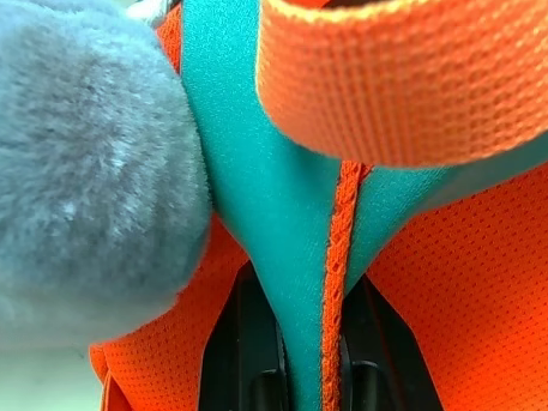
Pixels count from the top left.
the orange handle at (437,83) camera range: 5.9 cm
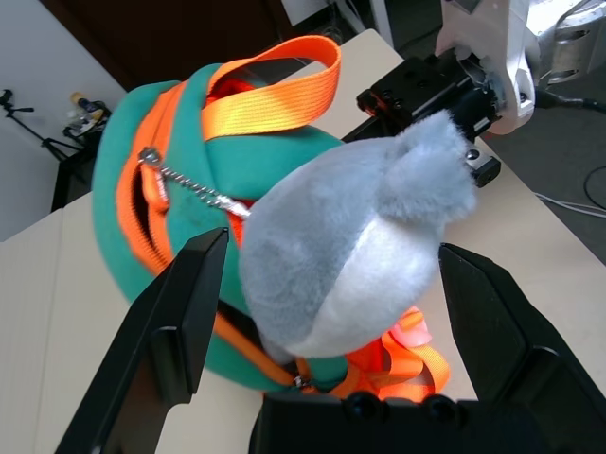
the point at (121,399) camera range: 6.3 cm
